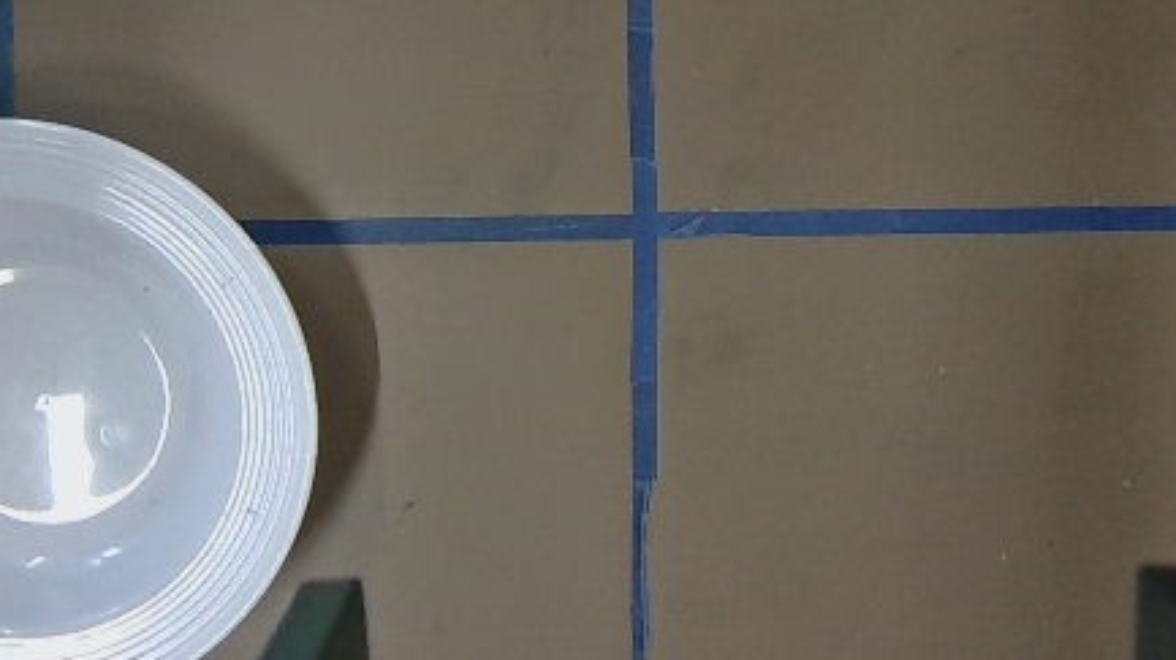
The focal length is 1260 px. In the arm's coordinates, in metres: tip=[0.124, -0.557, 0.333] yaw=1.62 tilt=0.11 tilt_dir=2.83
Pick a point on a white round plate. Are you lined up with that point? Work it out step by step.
White round plate: pixel (33, 411)
Spot straight below the gripper: (651, 285)
Error right in the picture ≈ -0.239 m
Error up in the picture ≈ -0.041 m
Picture right, in the arm's axes = (cos(yaw), sin(yaw)) = (cos(1.62), sin(1.62)) = (-0.049, 0.999)
Picture up, in the arm's axes = (-sin(yaw), cos(yaw)) = (-0.999, -0.049)
Move = error right × picture right + error up × picture up = -0.239 × (-0.049, 0.999) + (-0.041) × (-0.999, -0.049) = (0.053, -0.237) m
Target = tip + move = (0.124, -0.557) + (0.053, -0.237) = (0.177, -0.794) m
Length of the move = √(0.053² + (-0.237)²) = 0.243 m
Lined up (within 0.02 m)? 0.243 ≥ 0.02, so no
